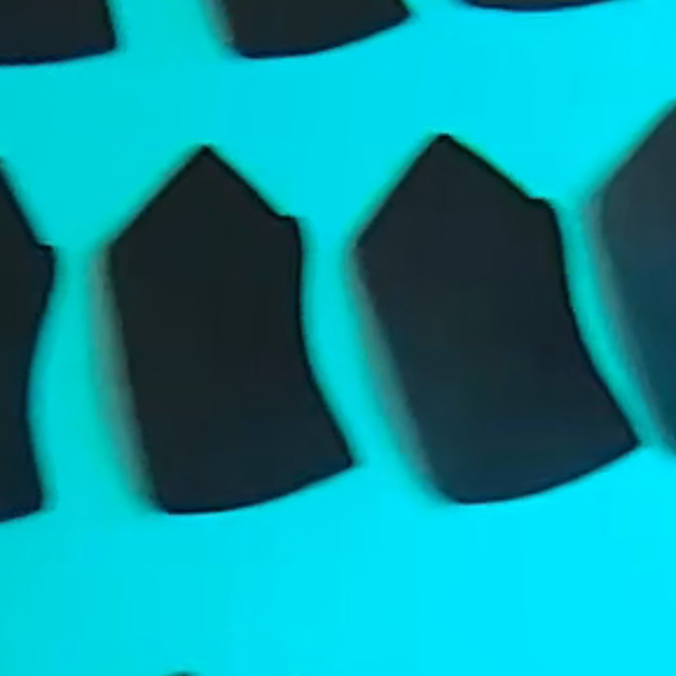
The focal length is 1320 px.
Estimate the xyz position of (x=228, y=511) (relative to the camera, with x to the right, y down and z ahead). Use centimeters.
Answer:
(-3.5, 5.6, 43.3)

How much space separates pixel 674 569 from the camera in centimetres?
41.3

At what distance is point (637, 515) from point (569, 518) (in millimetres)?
22

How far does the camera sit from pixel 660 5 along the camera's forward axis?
1.622ft

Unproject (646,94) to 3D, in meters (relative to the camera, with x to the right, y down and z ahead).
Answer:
(0.114, -0.090, 0.477)

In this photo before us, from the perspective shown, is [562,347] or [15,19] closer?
[562,347]

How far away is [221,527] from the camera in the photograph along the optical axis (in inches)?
16.97

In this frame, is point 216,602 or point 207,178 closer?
point 216,602

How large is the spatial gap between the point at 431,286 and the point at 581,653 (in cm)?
13.1

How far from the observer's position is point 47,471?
1.455 ft

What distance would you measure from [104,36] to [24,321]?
11.7cm

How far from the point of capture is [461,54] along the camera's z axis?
1.611 feet

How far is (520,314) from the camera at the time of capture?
0.448 meters

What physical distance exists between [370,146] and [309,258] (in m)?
0.050

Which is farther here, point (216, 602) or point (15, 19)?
point (15, 19)

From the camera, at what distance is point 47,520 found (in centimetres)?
43.6

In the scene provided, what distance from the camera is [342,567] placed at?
0.421 m

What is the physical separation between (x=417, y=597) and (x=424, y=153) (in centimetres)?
16.0

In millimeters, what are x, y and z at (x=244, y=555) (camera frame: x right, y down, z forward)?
(-29, 69, 427)

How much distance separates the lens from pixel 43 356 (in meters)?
0.458

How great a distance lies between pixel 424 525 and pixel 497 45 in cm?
18.5
